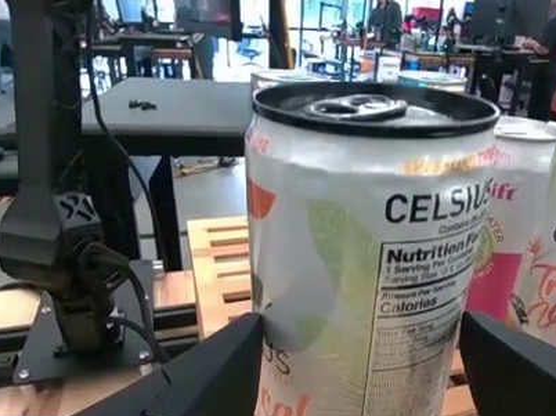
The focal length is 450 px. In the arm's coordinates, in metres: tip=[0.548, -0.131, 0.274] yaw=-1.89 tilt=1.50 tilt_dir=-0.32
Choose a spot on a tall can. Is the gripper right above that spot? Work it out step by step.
Tall can: at (369, 154)
Going straight down, the gripper lands at: (365, 327)
Offset right in the picture ~ -0.005 m
Offset up in the picture ~ -0.011 m (as if seen from straight overhead; perspective puts the point's pixel above the landing spot)
Picture right, in the arm's axes = (cos(yaw), sin(yaw)) = (cos(-1.89), sin(-1.89)) = (-0.314, -0.949)
Picture up, in the arm's axes = (-sin(yaw), cos(yaw)) = (0.949, -0.314)
Move = offset right * picture right + offset up * picture up = -0.005 * (-0.314, -0.949) + (-0.011) * (0.949, -0.314) = (-0.009, 0.008) m
New position = tip + move = (0.548, -0.131) + (-0.009, 0.008) = (0.539, -0.123) m
Distance to move = sqrt((-0.009)**2 + 0.008**2) = 0.012 m
Lined up (within 0.02 m)? 0.012 < 0.02, so yes
